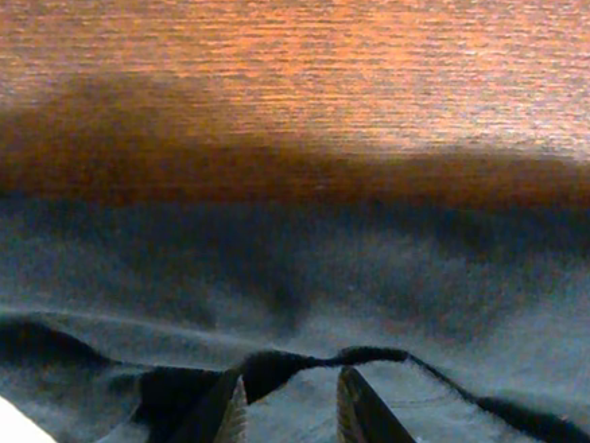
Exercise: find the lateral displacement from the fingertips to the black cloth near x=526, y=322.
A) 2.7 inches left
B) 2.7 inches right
B) 2.7 inches right
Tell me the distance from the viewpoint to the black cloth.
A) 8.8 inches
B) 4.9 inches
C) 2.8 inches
B) 4.9 inches
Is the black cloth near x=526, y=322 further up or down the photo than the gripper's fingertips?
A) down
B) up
B) up
